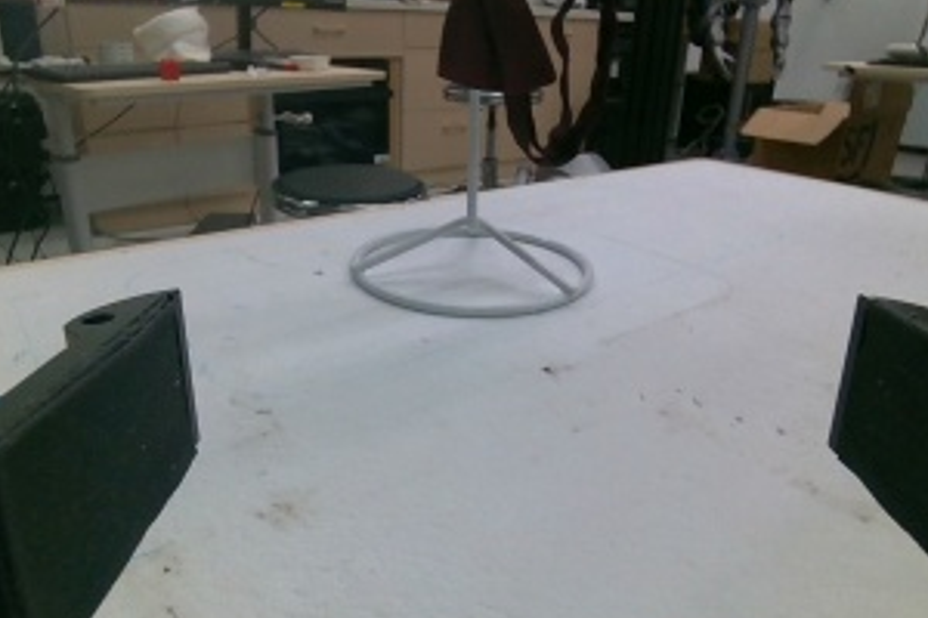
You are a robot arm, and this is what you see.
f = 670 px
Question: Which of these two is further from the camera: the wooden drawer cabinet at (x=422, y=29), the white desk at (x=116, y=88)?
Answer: The wooden drawer cabinet

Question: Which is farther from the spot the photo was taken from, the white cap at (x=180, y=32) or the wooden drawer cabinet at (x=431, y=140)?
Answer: The wooden drawer cabinet

